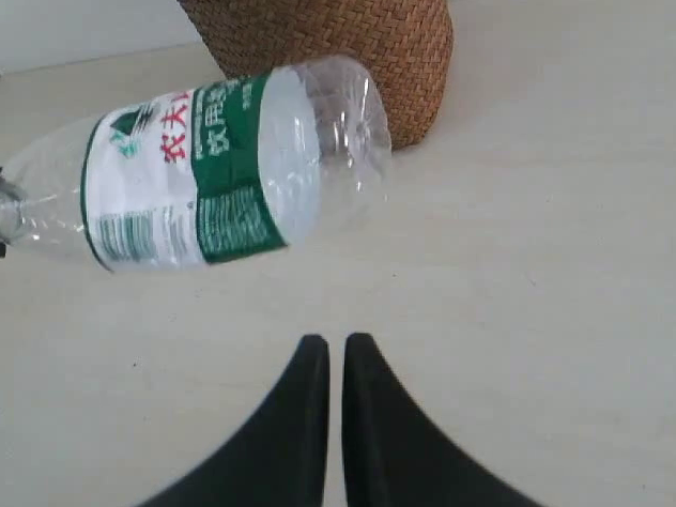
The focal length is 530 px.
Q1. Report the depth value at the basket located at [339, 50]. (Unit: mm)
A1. 382mm from the camera.

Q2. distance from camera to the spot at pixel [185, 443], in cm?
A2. It's roughly 39.2cm from the lens.

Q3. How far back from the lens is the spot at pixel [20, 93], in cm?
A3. Approximately 88.9cm.

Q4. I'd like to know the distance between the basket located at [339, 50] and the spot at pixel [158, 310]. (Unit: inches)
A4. Roughly 10.8in.

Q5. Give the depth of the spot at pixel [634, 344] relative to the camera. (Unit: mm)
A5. The camera is 316mm from the spot at pixel [634, 344].

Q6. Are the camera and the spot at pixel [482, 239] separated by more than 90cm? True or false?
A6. false

